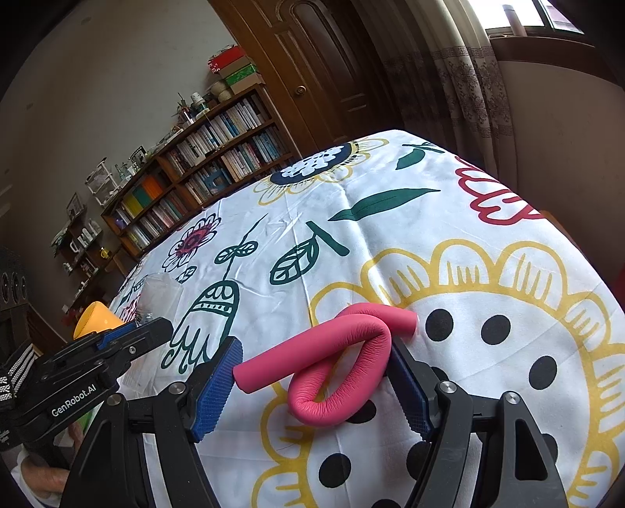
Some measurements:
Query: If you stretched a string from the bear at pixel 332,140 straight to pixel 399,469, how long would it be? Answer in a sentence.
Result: I don't see any bear in this image.
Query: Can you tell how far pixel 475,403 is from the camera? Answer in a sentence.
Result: The depth is 2.4 inches.
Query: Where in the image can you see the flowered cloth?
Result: 352,242
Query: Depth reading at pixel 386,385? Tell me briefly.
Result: 4.4 inches.
